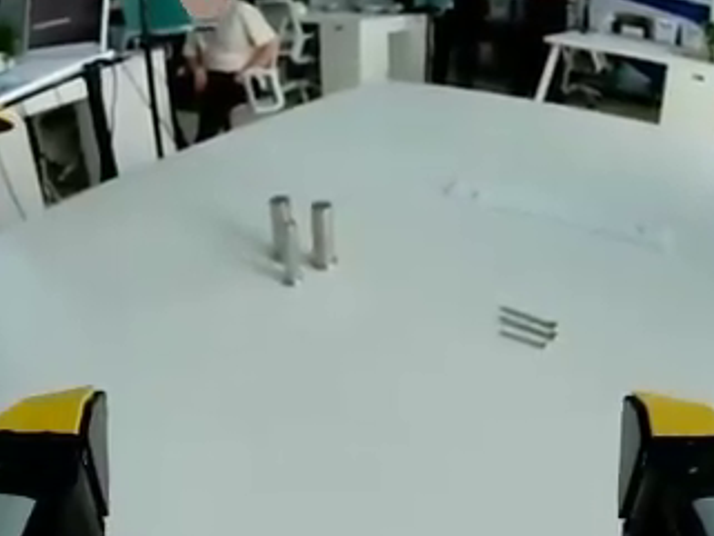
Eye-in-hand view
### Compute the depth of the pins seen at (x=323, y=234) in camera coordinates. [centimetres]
That's 44.0 centimetres.

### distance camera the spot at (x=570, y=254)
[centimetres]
Maybe 47.3 centimetres.

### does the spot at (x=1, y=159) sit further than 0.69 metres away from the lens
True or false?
True

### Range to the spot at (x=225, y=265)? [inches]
Around 18.1 inches.

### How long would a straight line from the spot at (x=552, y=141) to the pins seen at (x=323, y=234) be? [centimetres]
I get 55.7 centimetres.

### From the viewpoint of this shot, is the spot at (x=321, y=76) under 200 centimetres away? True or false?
False

